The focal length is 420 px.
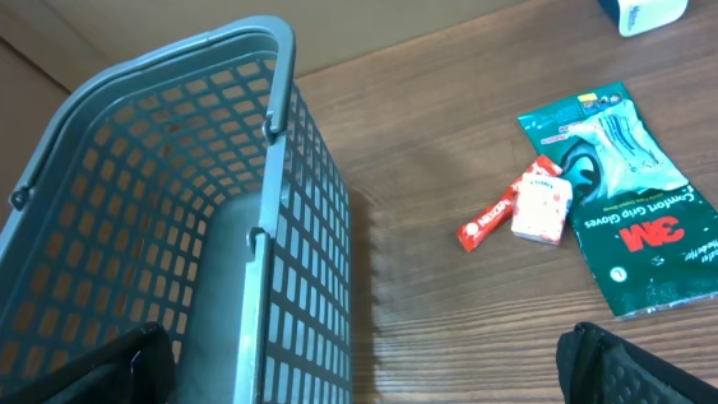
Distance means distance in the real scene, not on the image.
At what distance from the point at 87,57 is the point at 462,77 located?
639mm

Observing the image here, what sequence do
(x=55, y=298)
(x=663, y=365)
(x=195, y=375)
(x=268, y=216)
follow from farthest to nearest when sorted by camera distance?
(x=195, y=375), (x=55, y=298), (x=268, y=216), (x=663, y=365)

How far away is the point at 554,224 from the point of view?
0.46 meters

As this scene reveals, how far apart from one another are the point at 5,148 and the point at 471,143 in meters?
0.63

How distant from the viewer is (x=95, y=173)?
1.608ft

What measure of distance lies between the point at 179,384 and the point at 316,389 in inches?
11.07

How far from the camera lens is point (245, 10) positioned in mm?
690

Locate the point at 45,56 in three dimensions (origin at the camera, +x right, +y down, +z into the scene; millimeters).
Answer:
(-482, -224, 643)

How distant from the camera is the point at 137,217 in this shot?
1.778ft

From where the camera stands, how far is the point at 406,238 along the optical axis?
0.55 metres

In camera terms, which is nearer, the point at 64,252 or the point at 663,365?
the point at 663,365

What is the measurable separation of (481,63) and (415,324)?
42.6 centimetres

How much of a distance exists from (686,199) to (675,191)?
0.043 ft

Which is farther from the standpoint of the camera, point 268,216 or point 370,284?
point 370,284

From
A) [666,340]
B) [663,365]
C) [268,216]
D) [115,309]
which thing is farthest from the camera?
[115,309]

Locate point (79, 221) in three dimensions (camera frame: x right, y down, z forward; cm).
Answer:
(-30.7, 2.1, 46.2)

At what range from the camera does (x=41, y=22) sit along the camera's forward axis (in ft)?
2.12

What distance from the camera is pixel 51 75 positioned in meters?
0.65

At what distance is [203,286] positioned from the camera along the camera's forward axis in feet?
2.01

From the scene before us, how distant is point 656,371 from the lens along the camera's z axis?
6.7cm

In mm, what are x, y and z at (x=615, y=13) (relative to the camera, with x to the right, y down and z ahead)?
(367, -270, 572)

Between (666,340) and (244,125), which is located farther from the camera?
(244,125)

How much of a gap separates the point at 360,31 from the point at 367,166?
0.27 metres
